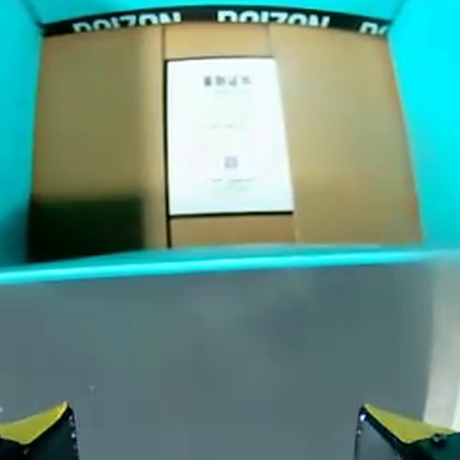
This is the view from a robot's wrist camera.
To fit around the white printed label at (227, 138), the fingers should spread 4.4 inches.
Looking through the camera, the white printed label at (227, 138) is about 13.5 inches away.
